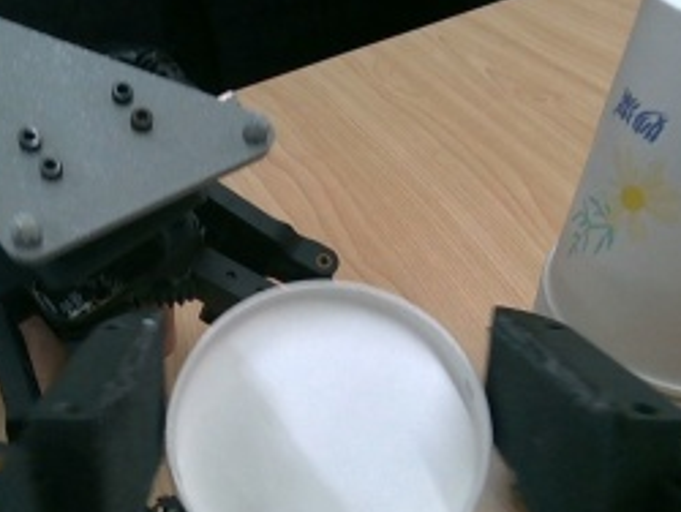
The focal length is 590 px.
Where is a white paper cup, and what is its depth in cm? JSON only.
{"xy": [328, 423], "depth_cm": 8.9}
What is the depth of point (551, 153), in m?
0.368
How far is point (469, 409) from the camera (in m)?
0.089
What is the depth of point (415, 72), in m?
0.472
